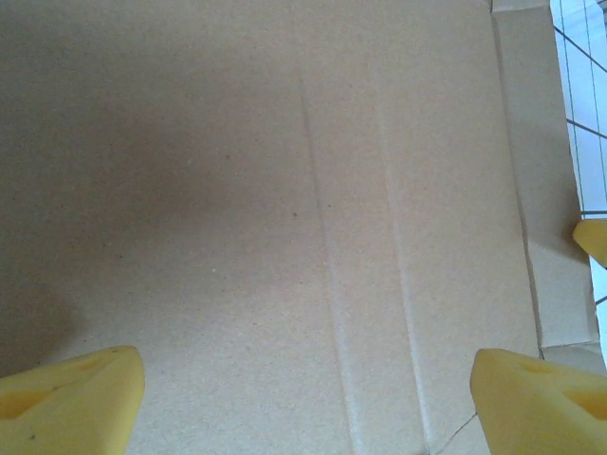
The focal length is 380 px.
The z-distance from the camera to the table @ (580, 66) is 44.9 cm.
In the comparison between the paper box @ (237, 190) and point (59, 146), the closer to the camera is point (59, 146).
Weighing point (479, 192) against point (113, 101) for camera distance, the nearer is point (113, 101).
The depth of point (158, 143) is 12.7 cm.
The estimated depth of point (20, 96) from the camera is 10.4 cm.
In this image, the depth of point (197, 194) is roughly 13.4 cm.
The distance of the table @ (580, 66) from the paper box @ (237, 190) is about 50.7 cm.
